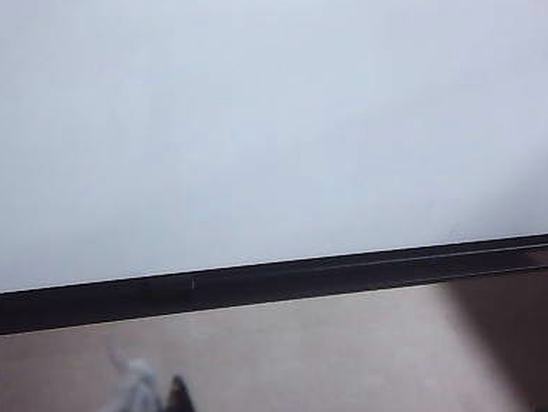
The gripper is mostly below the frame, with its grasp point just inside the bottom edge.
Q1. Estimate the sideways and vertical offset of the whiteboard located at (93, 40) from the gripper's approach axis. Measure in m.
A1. left by 0.069; down by 0.052

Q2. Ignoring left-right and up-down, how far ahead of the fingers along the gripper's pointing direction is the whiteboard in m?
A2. 0.296

